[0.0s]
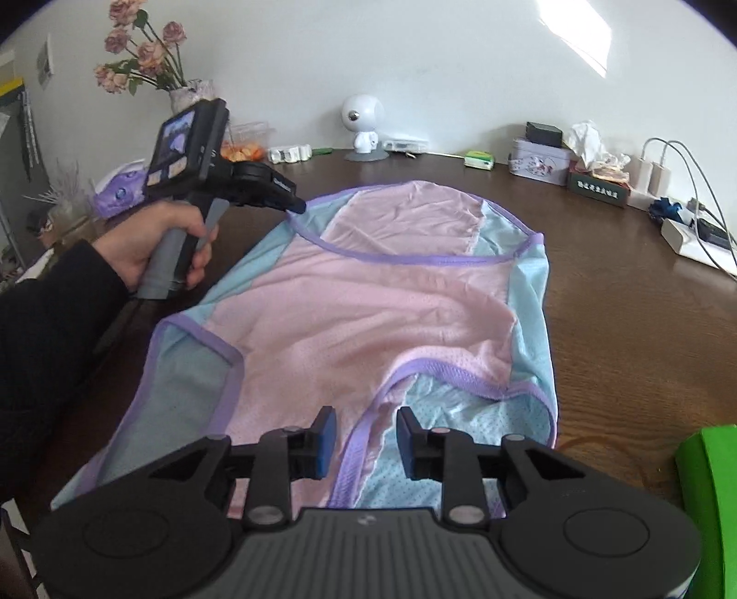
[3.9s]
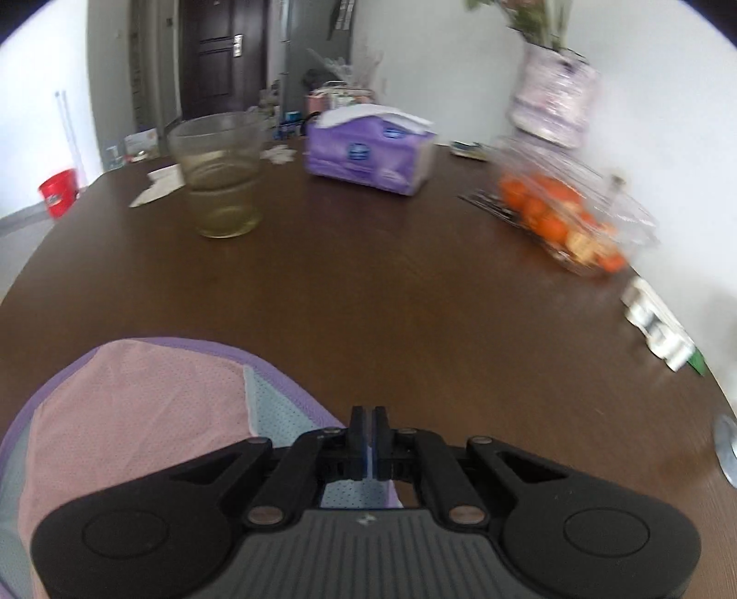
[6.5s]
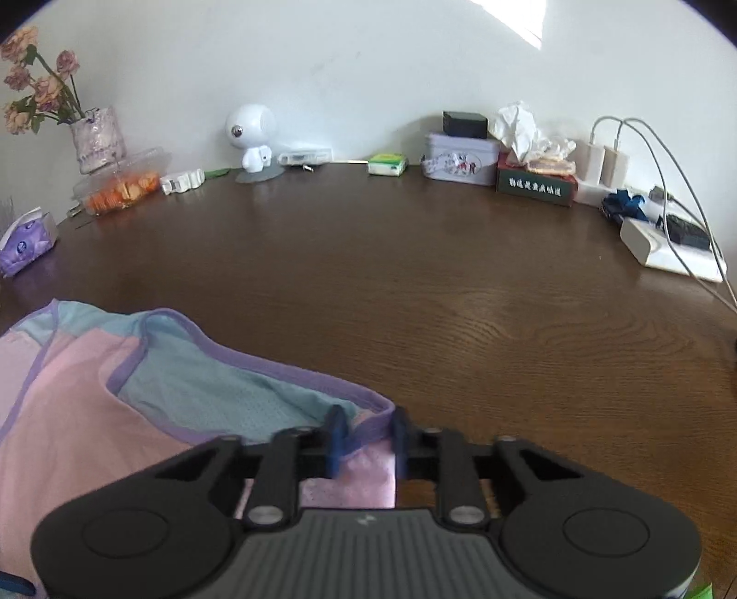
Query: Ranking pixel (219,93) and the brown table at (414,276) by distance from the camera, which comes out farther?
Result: Pixel (219,93) sits farther back.
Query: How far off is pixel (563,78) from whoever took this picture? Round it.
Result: Roughly 13 in from the viewpoint.
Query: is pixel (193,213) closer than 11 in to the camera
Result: no
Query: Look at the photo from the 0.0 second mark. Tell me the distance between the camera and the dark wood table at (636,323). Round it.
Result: 9 in.
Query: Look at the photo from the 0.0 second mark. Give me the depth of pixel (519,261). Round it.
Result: The camera is 11 in from pixel (519,261).
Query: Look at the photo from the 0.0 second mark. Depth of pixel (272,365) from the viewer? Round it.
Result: Roughly 9 in.
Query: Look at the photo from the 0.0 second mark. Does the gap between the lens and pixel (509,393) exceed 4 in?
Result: yes
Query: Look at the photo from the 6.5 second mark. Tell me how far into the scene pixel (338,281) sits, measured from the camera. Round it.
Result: 11 in.
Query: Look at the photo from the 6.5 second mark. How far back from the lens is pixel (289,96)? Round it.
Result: Estimated at 19 in.
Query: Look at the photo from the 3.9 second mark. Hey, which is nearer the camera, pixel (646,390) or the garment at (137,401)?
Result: The garment at (137,401) is in front.
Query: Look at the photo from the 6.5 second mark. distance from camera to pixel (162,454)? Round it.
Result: The depth is 6 in.
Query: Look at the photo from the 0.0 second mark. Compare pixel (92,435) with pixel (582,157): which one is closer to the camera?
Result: I'd say pixel (92,435).
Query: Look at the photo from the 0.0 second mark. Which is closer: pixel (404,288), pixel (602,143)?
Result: Pixel (404,288), by the look of it.
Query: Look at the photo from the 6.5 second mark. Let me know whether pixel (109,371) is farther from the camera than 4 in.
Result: yes
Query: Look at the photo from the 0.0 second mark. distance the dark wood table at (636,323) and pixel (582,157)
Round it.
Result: They're about 14 in apart.
